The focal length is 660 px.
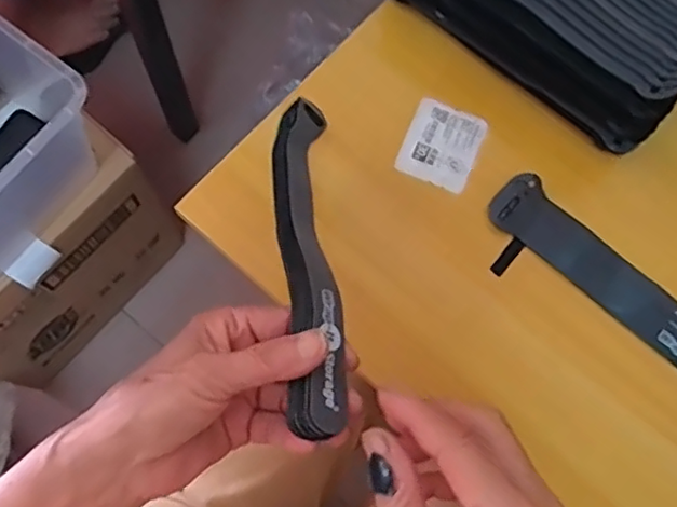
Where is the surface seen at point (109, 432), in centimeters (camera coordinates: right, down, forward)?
(-9.6, 7.5, 27.3)

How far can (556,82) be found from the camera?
0.438 metres

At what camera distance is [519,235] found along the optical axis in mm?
436

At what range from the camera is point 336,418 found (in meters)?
0.286

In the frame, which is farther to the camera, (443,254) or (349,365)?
(443,254)

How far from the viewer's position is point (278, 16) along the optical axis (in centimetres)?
98.2

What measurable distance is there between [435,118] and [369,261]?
11.0cm

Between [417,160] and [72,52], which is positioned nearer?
[417,160]

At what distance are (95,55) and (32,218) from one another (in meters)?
0.493

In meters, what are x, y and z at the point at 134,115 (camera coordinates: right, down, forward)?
(-0.306, -0.207, 0.984)

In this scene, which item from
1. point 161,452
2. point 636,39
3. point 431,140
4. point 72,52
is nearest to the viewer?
point 161,452

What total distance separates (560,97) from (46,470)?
0.374 meters

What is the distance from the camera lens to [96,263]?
755mm

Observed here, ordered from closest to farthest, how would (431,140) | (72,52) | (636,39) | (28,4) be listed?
(636,39) → (431,140) → (28,4) → (72,52)

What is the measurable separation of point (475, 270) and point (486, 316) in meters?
0.034

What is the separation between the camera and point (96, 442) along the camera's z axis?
0.274 meters

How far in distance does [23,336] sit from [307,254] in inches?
21.06

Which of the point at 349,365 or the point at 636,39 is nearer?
the point at 349,365

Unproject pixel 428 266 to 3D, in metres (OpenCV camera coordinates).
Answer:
(0.060, 0.009, 0.441)

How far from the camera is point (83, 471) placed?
27.7 centimetres

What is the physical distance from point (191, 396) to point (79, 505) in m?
0.071

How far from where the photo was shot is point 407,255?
1.459 ft

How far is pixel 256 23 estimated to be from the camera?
999 mm
